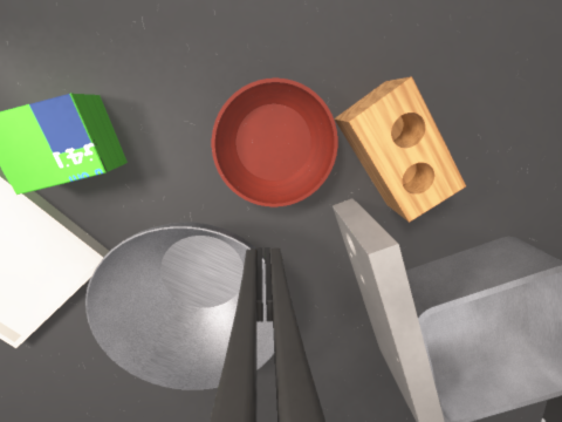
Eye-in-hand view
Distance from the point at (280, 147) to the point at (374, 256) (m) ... 0.126
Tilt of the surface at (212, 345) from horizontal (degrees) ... 58
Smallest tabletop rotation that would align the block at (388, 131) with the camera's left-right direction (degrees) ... 55
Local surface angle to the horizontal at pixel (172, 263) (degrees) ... 0
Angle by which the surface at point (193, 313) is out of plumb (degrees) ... 42
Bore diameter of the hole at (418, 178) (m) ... 0.027
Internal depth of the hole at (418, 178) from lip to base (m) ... 0.029
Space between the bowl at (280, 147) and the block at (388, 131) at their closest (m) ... 0.006
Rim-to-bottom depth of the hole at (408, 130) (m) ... 0.036
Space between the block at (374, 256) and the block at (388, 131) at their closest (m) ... 0.024
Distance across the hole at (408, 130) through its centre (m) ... 0.027
